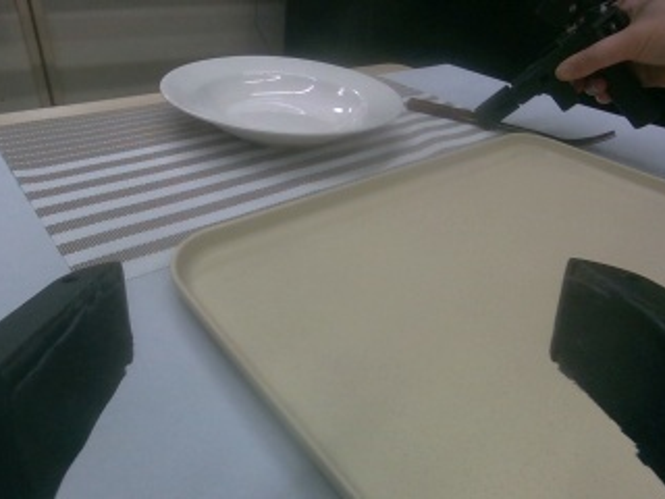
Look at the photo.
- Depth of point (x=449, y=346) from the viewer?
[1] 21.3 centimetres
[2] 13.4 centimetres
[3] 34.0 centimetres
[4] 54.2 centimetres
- 1
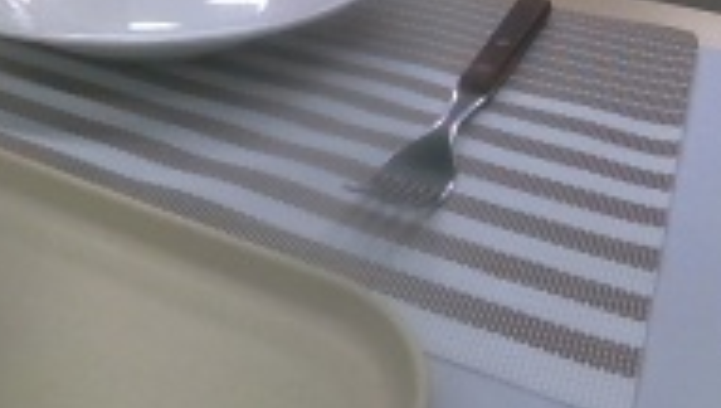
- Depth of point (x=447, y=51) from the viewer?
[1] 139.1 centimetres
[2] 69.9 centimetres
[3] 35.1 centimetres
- 3
